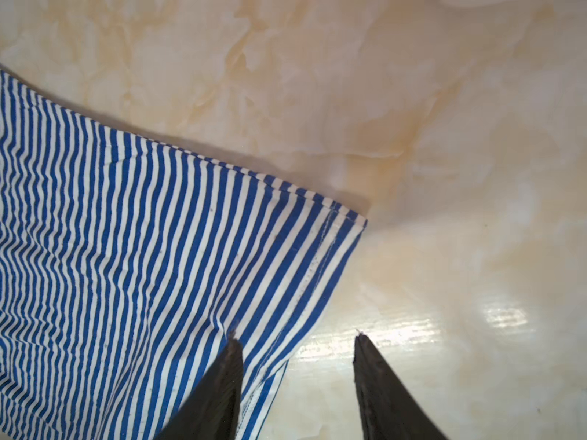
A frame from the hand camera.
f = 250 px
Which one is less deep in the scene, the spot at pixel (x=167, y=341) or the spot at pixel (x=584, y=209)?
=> the spot at pixel (x=584, y=209)
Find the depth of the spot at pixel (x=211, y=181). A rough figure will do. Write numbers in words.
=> fifteen centimetres
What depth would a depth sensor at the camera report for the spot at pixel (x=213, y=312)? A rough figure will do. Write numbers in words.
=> seventeen centimetres
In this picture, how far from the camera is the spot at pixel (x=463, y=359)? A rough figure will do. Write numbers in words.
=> thirteen centimetres
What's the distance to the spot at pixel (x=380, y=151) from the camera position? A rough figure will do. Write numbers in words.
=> twelve centimetres
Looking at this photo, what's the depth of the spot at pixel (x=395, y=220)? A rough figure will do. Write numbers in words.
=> twelve centimetres
